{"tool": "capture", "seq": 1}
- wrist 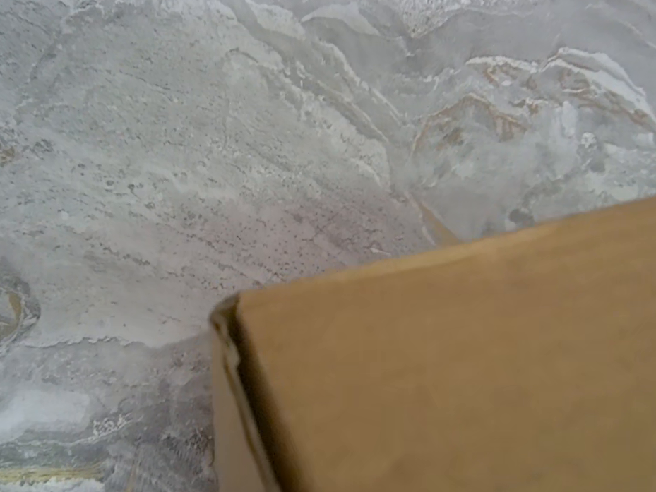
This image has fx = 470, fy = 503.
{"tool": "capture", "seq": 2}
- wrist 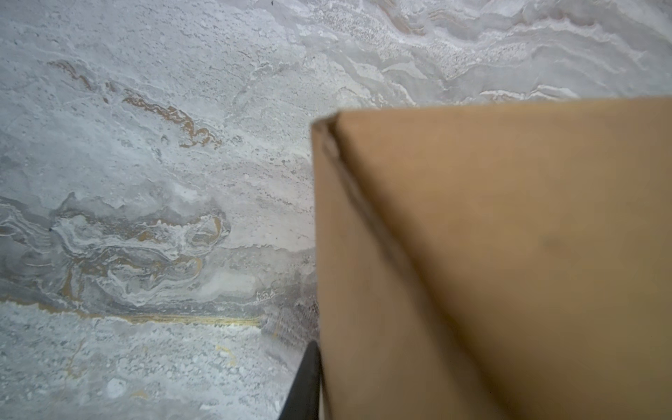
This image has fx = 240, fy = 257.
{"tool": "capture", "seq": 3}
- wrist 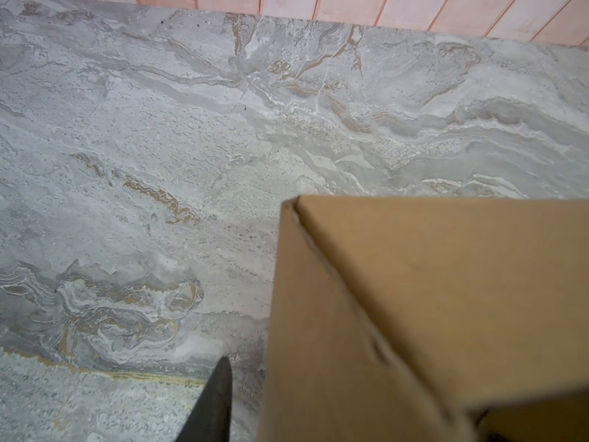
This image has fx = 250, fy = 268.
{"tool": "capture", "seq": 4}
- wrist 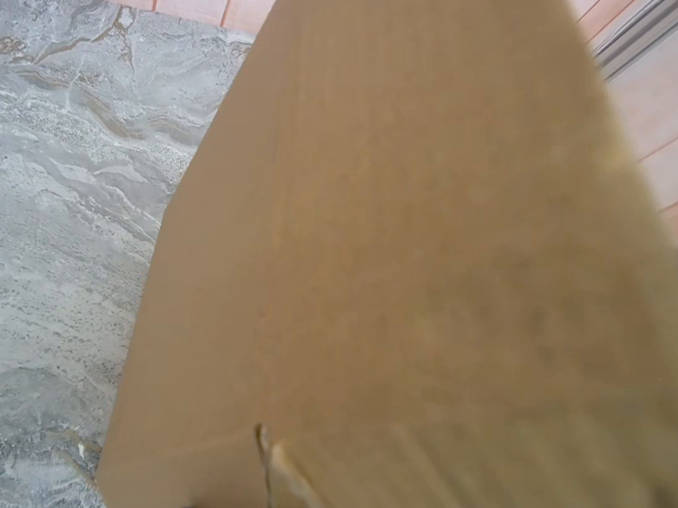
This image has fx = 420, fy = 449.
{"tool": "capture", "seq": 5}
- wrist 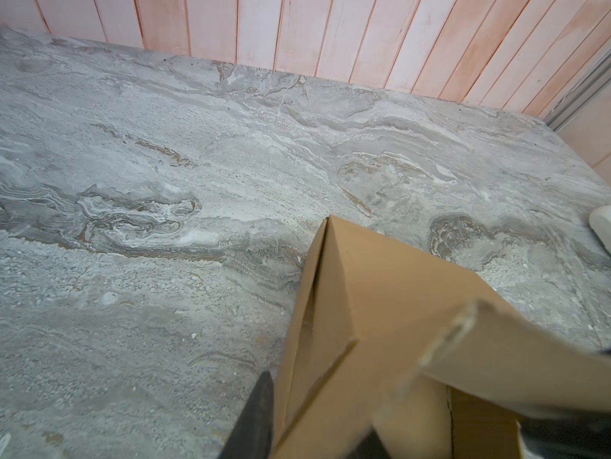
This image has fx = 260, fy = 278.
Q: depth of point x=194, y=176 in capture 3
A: 0.21 m
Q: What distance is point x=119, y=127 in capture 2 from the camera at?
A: 0.16 m
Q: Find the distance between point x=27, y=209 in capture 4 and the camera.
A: 0.24 m
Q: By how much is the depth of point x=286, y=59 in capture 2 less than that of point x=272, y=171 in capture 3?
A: 0.05 m
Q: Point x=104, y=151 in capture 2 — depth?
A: 0.16 m
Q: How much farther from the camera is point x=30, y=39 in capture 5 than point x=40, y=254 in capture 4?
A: 0.11 m
